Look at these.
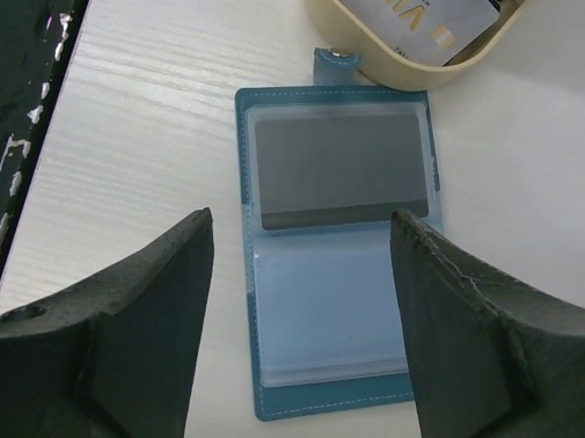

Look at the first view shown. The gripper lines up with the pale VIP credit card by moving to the right.
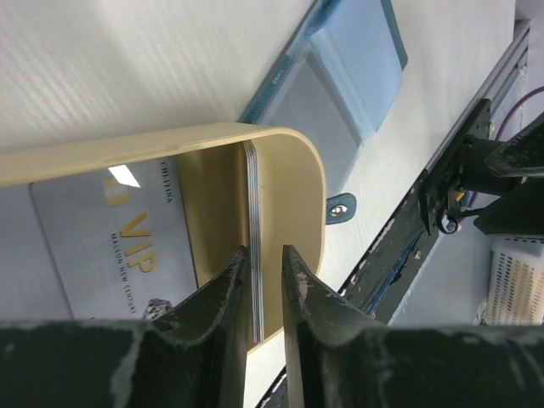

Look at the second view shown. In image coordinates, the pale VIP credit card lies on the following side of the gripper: left.
